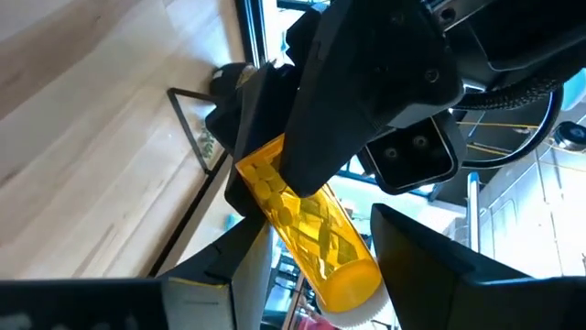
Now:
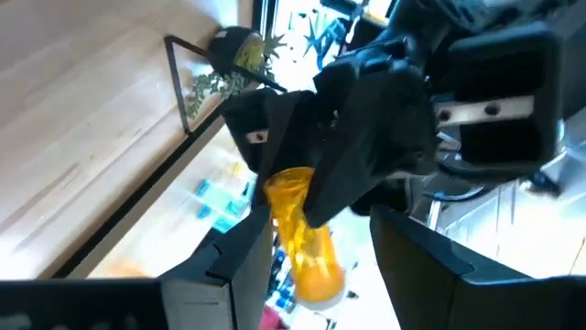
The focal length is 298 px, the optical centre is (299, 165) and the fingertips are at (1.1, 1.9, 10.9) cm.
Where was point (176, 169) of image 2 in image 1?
[201, 208]
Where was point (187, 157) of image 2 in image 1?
[210, 194]
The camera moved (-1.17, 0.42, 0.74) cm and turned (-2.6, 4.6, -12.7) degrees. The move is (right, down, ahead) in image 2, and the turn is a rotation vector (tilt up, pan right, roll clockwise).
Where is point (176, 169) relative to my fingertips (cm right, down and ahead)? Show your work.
Match in image 1: (201, 208)
Lens distortion: small
With the camera's turn undone = (201, 208) rotated by (2.6, -4.6, 12.7) degrees = (168, 170)
Disparity in x = 168 - 176 = -8 px, too small to triangulate
Depth ≈ 28.3 cm
Right of the camera = (x - centre x) * depth / focal length = (176 - 299) * 28.3 / 298 = -11.7 cm
Down from the camera = (y - centre y) * depth / focal length = (169 - 165) * 28.3 / 298 = 0.4 cm
From the fingertips = (right, down, depth) - fingertips = (-11.7, 0.4, 28.3) - (1.1, 1.9, 10.9) = (-12.8, -1.5, 17.4) cm
Is that point where the fingertips would close? no
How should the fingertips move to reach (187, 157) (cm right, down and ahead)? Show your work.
Match in image 1: (210, 194)
Lens distortion: small
With the camera's turn undone = (210, 194) rotated by (2.6, -4.6, 12.7) degrees = (181, 158)
Disparity in x = 181 - 187 = -6 px, too small to triangulate
Depth ≈ 29.2 cm
Right of the camera = (x - centre x) * depth / focal length = (187 - 299) * 29.2 / 298 = -11.0 cm
Down from the camera = (y - centre y) * depth / focal length = (157 - 165) * 29.2 / 298 = -0.8 cm
From the fingertips = (right, down, depth) - fingertips = (-11.0, -0.8, 29.2) - (1.1, 1.9, 10.9) = (-12.1, -2.7, 18.3) cm
Is that point where the fingertips would close? no
